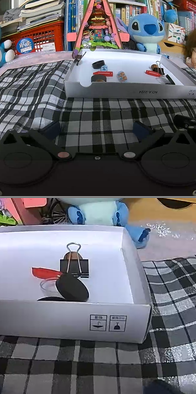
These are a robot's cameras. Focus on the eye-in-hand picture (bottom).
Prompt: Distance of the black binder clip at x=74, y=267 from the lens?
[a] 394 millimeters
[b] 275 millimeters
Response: b

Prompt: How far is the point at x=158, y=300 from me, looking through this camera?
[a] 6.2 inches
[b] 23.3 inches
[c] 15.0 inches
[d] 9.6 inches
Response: d

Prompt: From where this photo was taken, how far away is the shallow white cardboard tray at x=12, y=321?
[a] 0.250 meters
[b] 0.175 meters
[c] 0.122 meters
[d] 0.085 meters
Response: b

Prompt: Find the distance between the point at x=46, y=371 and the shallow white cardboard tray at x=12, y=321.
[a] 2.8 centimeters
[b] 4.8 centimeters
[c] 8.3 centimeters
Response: b

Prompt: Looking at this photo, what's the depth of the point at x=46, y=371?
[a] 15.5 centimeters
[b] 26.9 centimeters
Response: a

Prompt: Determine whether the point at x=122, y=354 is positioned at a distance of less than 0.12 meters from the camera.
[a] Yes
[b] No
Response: b

